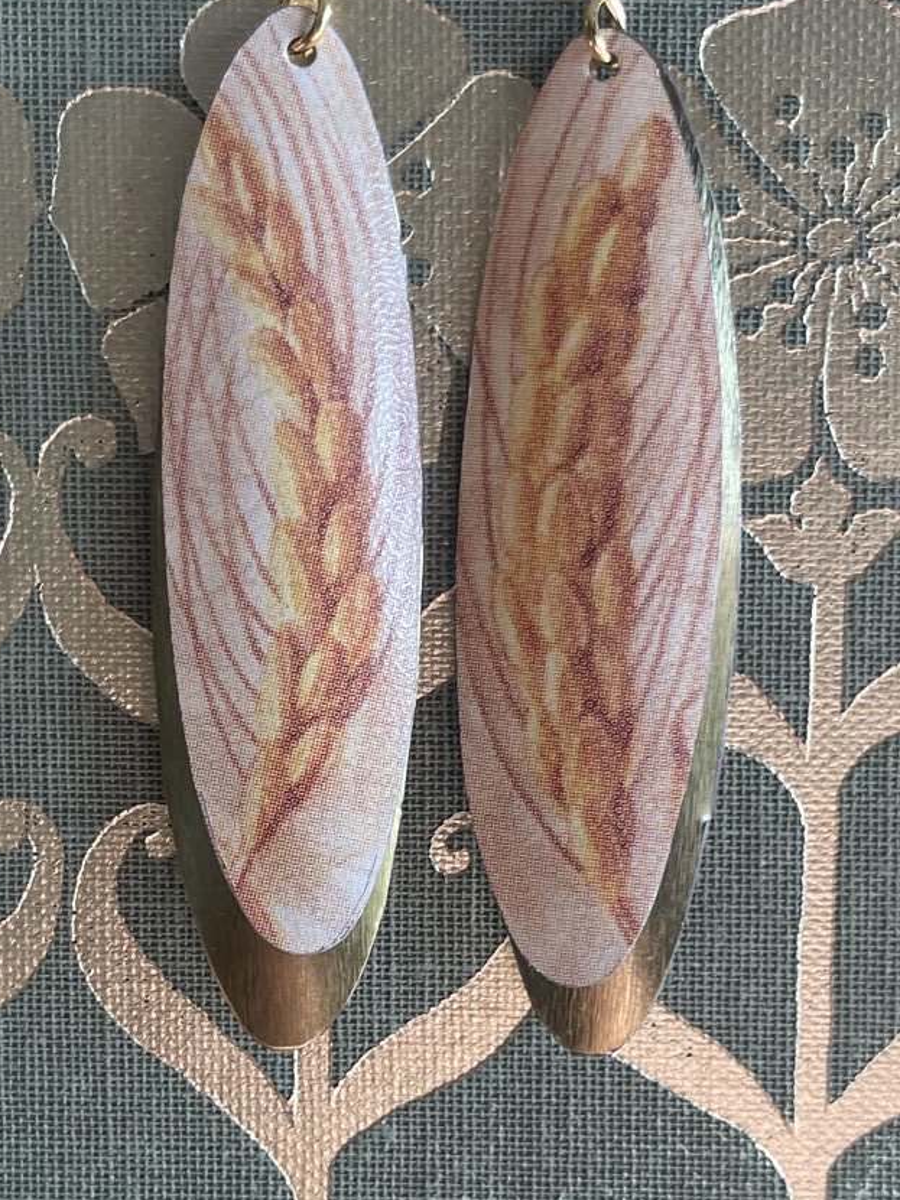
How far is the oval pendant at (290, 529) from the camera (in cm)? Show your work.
Opposite edges: (290, 10), (290, 1048)
Real span ≈ 6.9 cm
Apparent span = 1048 - 10 = 1038 px
Focal length ≈ 2080 px
Depth = focal length * real span / apparent span = 2080 * 6.9 / 1038 = 13.8 cm
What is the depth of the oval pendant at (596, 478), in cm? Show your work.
Opposite edges: (615, 31), (615, 1048)
Real span ≈ 6.7 cm
Apparent span = 1048 - 31 = 1017 px
Depth = focal length * real span / apparent span = 2080 * 6.7 / 1017 = 13.7 cm
